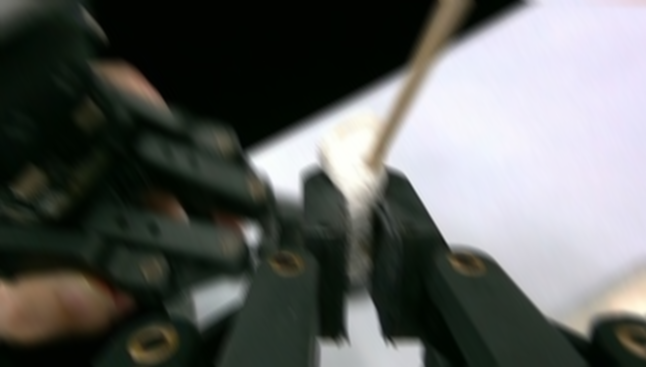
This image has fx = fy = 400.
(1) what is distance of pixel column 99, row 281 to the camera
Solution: 11.9 centimeters
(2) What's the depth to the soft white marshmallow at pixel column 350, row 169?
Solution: 9.5 centimeters
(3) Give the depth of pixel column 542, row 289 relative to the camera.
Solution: 21.1 centimeters
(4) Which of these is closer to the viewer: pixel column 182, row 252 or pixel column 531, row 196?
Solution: pixel column 182, row 252
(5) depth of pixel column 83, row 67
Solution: 11.0 centimeters
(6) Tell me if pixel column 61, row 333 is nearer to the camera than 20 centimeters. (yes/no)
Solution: yes
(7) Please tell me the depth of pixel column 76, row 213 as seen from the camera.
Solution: 11.5 centimeters
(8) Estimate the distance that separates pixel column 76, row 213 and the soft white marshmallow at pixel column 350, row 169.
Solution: 8.2 centimeters
